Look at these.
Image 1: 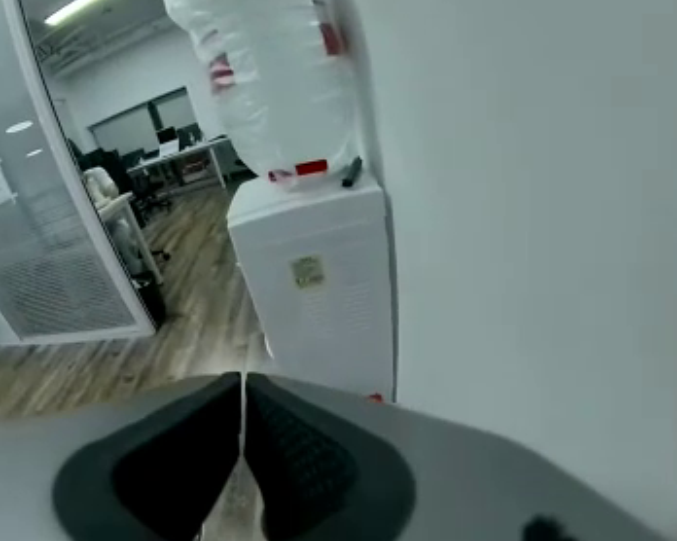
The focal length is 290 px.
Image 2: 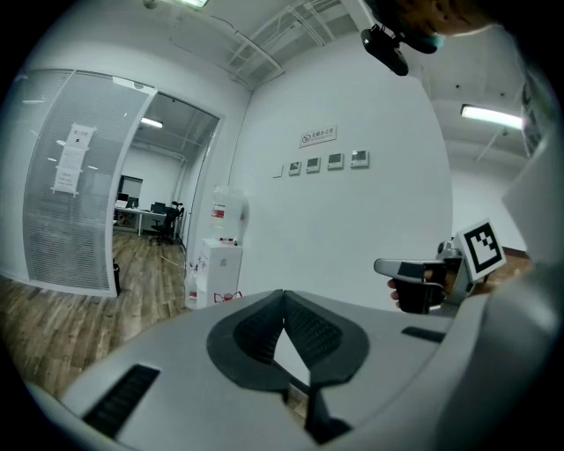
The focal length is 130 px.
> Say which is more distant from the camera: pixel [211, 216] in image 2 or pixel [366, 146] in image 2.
pixel [211, 216] in image 2
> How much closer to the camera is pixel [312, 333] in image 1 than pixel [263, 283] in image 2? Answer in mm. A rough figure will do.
268
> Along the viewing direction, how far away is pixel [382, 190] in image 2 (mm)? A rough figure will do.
488
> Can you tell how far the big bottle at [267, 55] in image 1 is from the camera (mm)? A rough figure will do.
369
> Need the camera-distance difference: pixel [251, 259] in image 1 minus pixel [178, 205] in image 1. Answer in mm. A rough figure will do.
-3240
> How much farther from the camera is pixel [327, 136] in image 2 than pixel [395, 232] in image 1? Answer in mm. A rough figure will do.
166
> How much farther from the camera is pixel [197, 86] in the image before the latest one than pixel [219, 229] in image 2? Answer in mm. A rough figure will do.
2254
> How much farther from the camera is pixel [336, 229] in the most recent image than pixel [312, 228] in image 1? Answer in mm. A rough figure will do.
110
